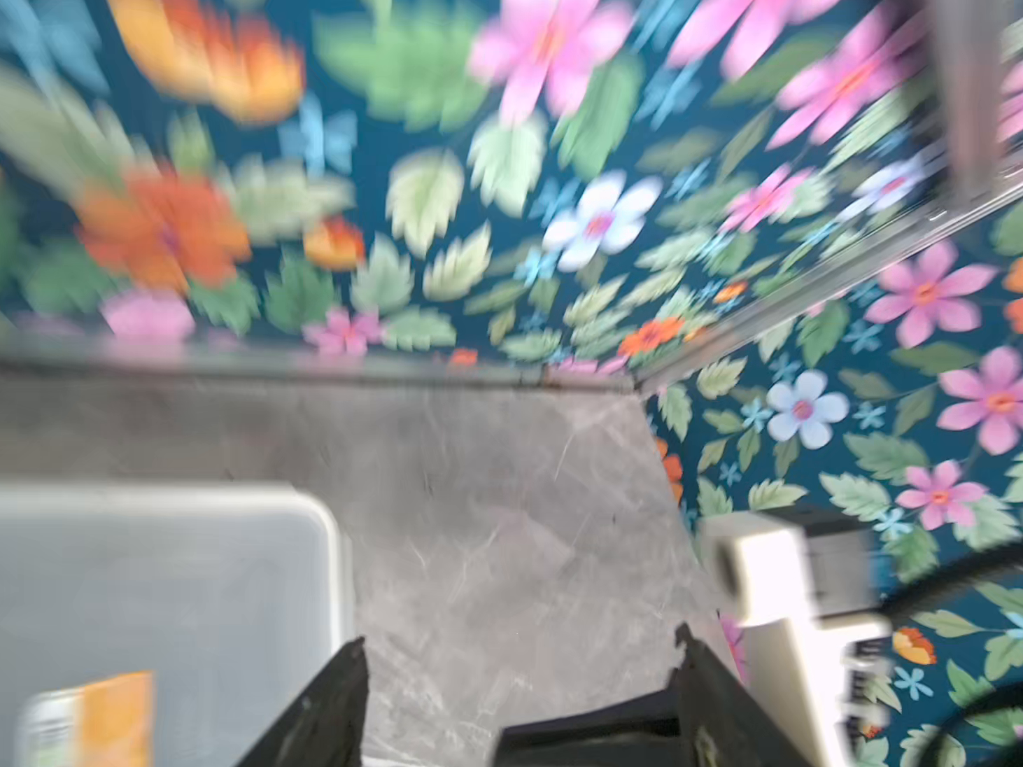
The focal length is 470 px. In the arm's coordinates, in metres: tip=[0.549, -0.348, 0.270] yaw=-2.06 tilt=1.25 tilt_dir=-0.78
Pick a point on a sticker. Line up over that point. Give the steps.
Sticker: pixel (86, 729)
Going straight down, the gripper lands at: (228, 744)
Offset right in the image ≈ -0.059 m
Offset up in the image ≈ 0.003 m
Image right, in the arm's axes = (cos(yaw), sin(yaw)) = (cos(-2.06), sin(-2.06)) = (-0.470, -0.883)
Image up, in the arm's axes = (-sin(yaw), cos(yaw)) = (0.883, -0.470)
Move = offset right × image right + offset up × image up = -0.059 × (-0.470, -0.883) + 0.003 × (0.883, -0.470) = (0.030, 0.051) m
New position = tip + move = (0.549, -0.348) + (0.030, 0.051) = (0.579, -0.297) m
Distance to move = √(0.030² + 0.051²) = 0.059 m
Lined up before the move (within 0.02 m)? 0.059 ≥ 0.02, so no
